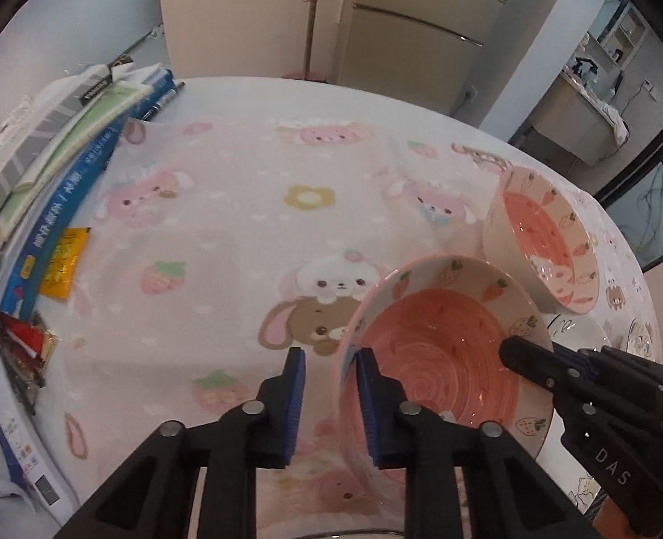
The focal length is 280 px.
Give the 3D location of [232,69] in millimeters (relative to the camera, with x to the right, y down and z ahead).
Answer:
(-516, -1078, 1113)

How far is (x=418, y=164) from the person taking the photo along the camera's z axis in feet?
0.728

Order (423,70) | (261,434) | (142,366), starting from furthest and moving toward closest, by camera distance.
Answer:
(423,70)
(142,366)
(261,434)

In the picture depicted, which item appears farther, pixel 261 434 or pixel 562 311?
pixel 562 311

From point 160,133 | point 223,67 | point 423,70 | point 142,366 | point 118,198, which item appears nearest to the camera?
point 142,366

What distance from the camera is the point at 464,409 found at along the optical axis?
0.426 feet

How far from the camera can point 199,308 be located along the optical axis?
0.143 metres

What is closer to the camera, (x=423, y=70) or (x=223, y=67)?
(x=423, y=70)

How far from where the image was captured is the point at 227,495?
0.133 ft

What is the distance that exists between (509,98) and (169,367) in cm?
151.8

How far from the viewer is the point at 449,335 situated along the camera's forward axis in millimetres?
139

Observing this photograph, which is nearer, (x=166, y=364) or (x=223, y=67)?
(x=166, y=364)

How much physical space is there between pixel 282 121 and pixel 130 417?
25.2 centimetres

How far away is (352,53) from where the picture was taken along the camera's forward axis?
2.531 feet

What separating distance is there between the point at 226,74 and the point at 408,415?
5.429 feet

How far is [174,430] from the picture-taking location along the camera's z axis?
58mm

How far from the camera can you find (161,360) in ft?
0.413

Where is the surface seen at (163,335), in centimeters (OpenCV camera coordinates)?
(-9.5, 3.6, 13.2)

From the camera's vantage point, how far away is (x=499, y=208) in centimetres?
14.7

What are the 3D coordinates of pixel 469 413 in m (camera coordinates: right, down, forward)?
(0.080, 0.081, 0.128)

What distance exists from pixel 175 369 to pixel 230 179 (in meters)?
0.133

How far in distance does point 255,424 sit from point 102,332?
5.24 inches

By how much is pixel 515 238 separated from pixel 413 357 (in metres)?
0.089
